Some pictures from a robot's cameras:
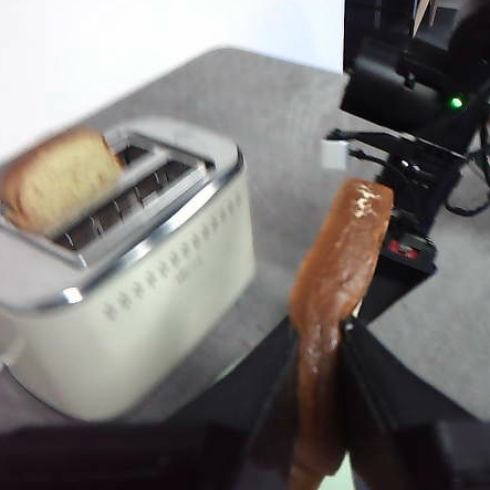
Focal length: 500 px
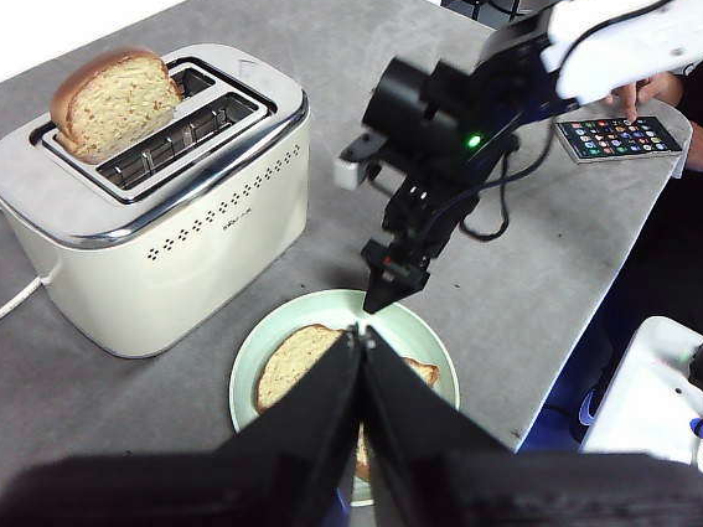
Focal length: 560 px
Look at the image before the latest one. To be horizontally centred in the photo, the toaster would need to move right.
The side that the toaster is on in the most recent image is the left.
